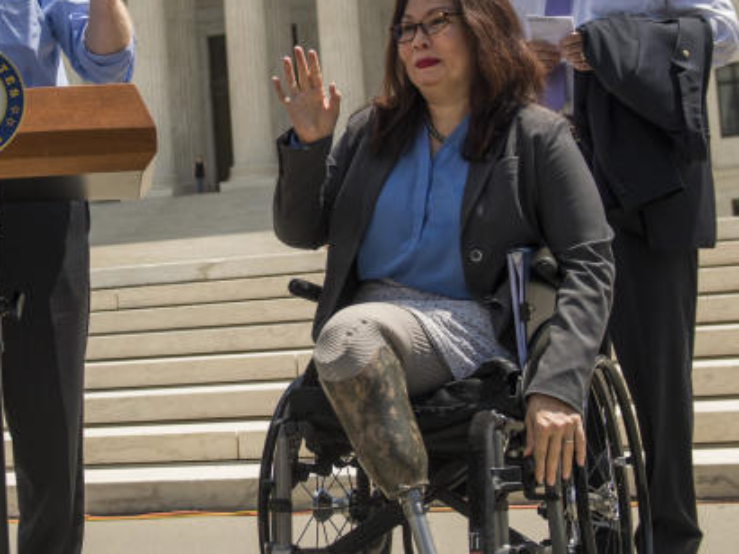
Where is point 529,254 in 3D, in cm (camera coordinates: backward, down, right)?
(-326, -6, 38)

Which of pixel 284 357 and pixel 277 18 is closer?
pixel 284 357

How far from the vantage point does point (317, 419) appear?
10.1 feet

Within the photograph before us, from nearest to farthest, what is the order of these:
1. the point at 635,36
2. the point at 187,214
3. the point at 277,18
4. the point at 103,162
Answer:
the point at 103,162 < the point at 635,36 < the point at 187,214 < the point at 277,18

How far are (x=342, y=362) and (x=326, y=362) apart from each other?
1.5 inches

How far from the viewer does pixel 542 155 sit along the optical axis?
3.30 m

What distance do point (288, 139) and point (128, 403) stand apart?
5158 millimetres

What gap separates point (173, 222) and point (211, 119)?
9.24m

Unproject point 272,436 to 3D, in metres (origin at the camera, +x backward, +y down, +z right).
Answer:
(-3.15, 0.38, -0.23)

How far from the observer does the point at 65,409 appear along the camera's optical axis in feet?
11.6

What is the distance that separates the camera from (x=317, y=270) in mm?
11121

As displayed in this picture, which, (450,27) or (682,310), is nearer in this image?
(450,27)

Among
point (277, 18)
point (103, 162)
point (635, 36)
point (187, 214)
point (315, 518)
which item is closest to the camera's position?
point (103, 162)

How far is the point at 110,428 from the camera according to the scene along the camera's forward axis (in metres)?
8.14

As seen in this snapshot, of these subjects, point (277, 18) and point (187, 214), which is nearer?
point (187, 214)

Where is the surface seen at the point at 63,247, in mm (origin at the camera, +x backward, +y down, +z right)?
(-3528, -79, -838)

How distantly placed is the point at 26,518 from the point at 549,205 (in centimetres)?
164

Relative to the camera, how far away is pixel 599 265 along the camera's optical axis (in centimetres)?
324

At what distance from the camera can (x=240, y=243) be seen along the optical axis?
20991 mm

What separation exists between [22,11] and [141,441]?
4304 millimetres

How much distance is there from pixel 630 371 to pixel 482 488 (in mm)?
1856

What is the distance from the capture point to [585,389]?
2.99m

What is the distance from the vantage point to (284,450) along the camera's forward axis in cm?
309
